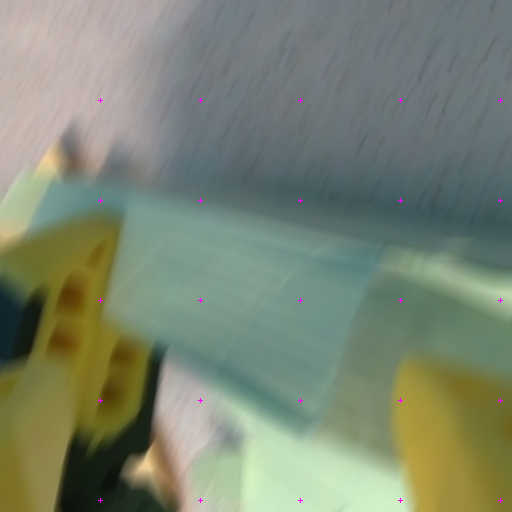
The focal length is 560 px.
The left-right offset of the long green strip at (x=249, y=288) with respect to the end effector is 0.5 cm to the right.
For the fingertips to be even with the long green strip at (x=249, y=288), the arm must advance 3.4 cm.
